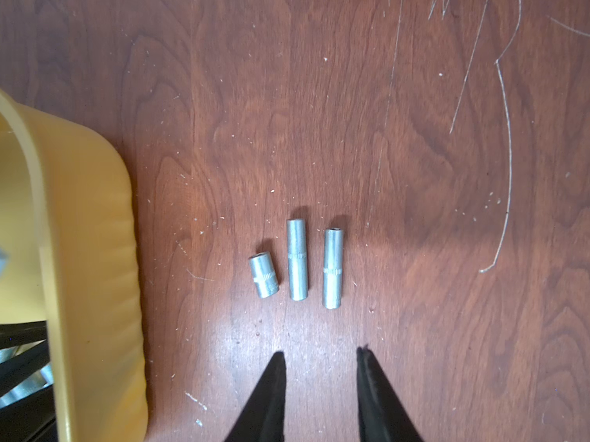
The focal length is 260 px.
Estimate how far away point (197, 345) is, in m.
0.180
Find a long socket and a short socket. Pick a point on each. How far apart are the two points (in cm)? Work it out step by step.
Long socket: at (333, 233), depth ≈ 15.5 cm
Short socket: at (260, 261), depth ≈ 16.0 cm
Offset in the image plane ≈ 4.7 cm
Depth offset = 16.0 − 15.5 = 0.5 cm
Straight-line distance = √(offset in the image plane² + depth offset²) = √(4.7² + 0.5²) = 4.7 cm
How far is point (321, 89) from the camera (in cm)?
15.9
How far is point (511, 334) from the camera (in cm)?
15.8
